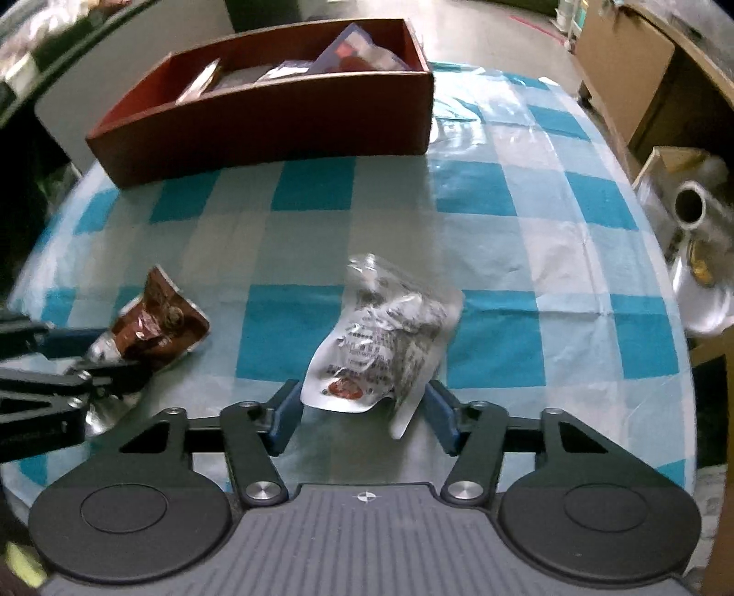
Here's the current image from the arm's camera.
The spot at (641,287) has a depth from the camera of 17.5 cm.
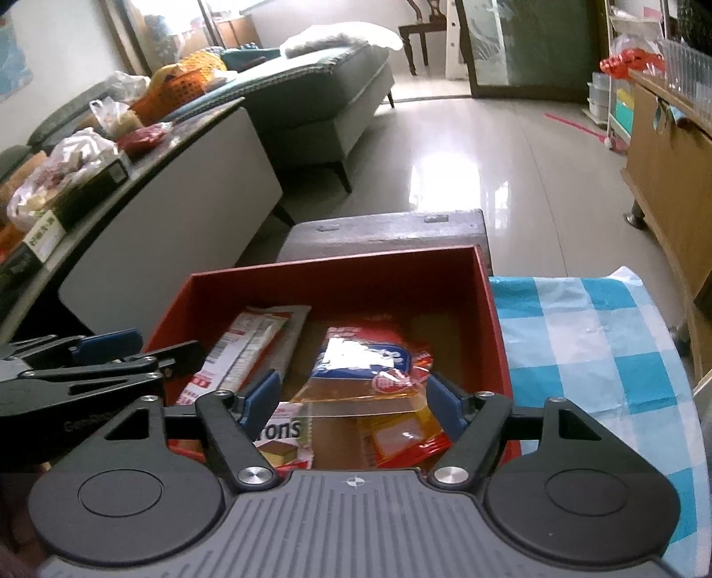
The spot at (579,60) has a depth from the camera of 101.1 cm.
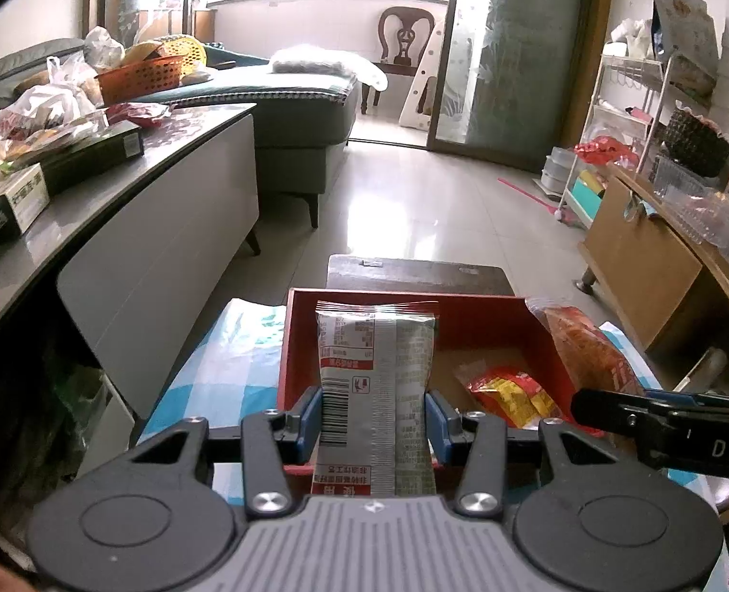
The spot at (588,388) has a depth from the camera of 13.1 cm.
